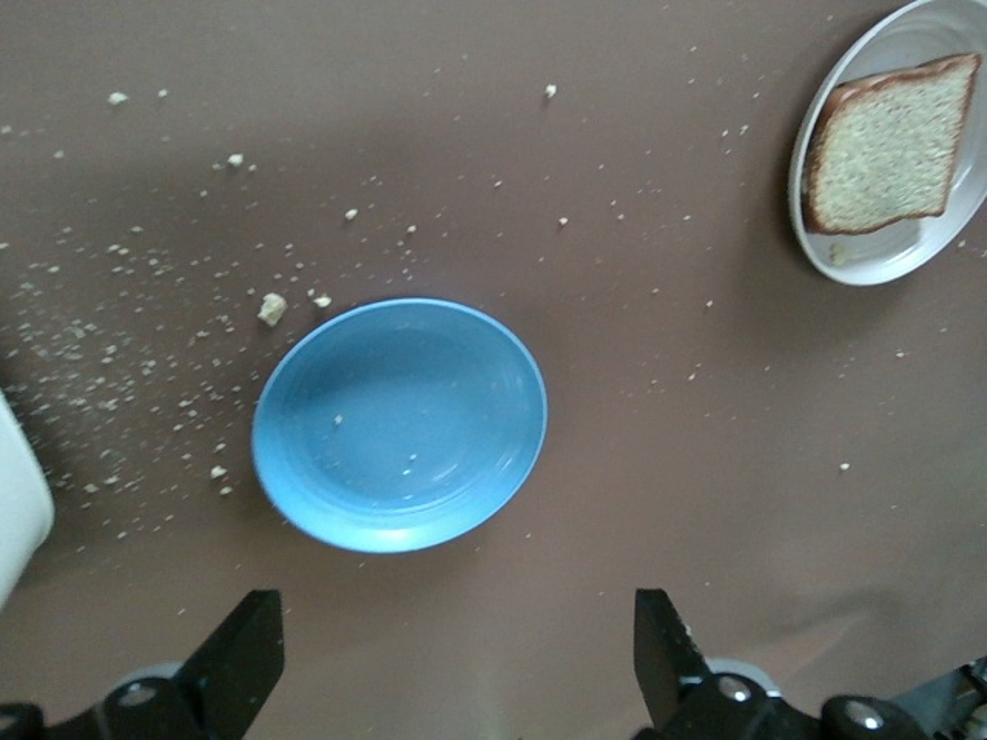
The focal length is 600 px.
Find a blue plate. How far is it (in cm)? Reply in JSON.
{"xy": [403, 417], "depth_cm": 41.7}
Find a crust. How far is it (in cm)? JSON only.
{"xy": [848, 91], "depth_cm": 39.8}
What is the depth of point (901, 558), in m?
0.723
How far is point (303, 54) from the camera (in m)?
0.311
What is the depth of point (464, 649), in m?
0.552
